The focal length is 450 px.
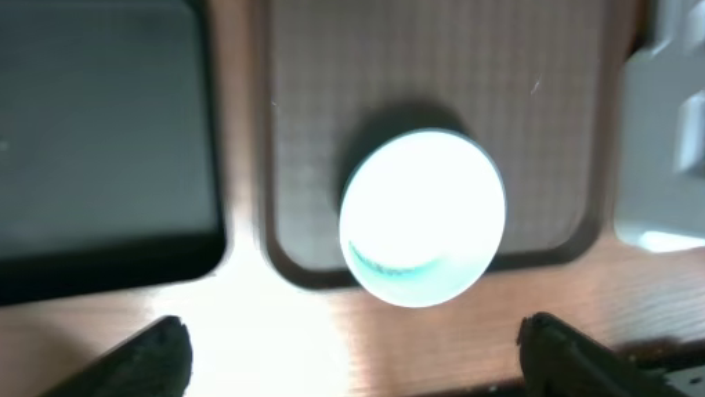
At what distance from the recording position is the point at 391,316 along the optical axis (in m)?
0.36

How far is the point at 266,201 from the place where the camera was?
12.24 inches

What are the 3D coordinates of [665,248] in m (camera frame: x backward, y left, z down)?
(-0.404, -0.282, 0.045)

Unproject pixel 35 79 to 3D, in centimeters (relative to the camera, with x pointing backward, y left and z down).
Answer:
(-25.7, 18.6, -6.9)

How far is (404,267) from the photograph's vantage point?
1.147 feet

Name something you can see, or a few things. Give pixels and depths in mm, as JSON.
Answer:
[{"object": "white bowl", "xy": [422, 217], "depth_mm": 344}]

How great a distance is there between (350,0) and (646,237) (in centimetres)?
31.8

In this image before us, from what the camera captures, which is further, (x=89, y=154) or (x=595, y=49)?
(x=595, y=49)

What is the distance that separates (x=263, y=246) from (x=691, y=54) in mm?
344

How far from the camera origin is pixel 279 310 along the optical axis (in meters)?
0.33

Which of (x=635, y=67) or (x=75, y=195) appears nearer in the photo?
(x=75, y=195)

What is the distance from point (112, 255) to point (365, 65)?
21.0 cm

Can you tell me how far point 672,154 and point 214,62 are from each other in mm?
348

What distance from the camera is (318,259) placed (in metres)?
0.33

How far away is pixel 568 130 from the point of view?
36.7cm

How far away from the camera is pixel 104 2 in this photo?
25.8cm

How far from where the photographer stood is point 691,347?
46.8cm

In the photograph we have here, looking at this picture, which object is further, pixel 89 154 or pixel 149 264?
pixel 149 264
